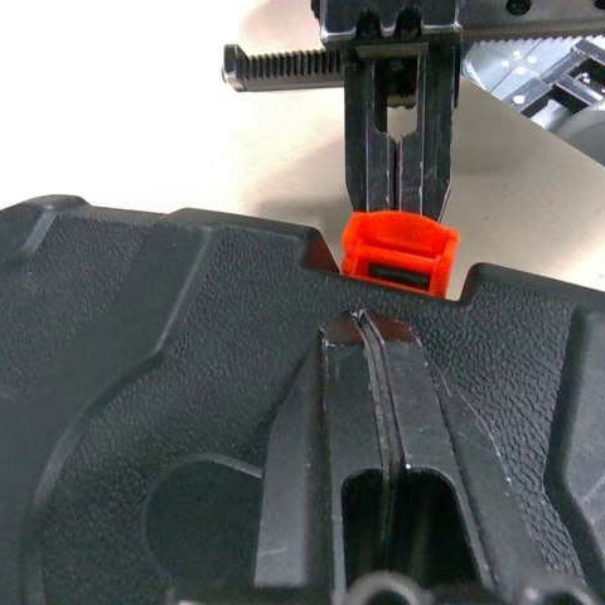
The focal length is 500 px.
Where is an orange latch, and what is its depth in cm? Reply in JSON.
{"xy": [398, 250], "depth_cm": 12.3}
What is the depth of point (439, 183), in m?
0.137
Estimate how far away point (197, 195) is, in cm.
19.2
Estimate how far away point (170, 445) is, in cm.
10.0
